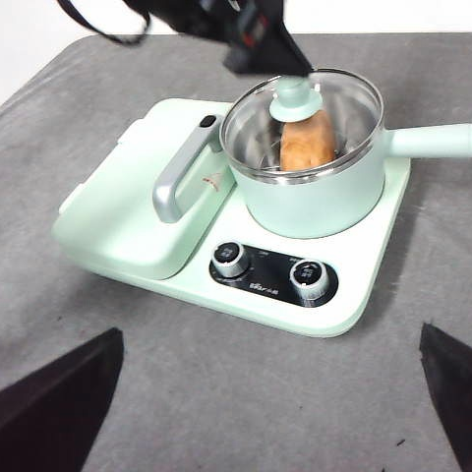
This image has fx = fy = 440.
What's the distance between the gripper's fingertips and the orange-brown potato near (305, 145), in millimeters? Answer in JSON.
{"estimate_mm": 308}
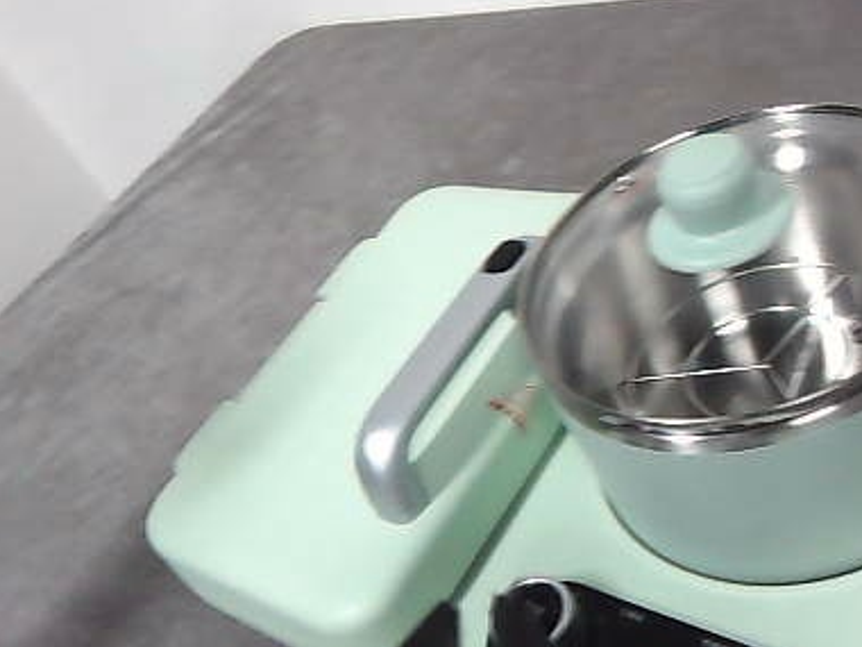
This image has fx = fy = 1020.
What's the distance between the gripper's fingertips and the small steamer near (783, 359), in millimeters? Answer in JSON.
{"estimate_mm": 291}
